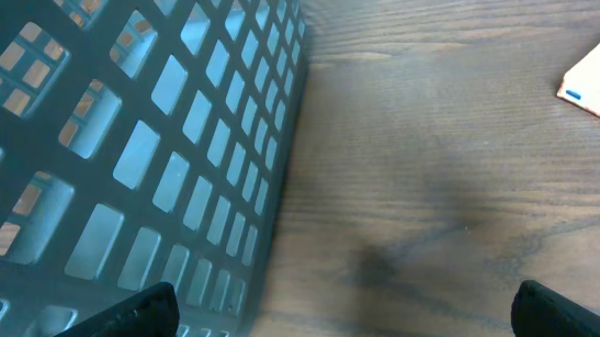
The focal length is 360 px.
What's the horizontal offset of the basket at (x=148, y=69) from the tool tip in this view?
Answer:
75 millimetres to the left
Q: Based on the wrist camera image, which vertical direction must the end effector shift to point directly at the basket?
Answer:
Up
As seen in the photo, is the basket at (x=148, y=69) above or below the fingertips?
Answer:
Above
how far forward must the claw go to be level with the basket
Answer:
70 millimetres
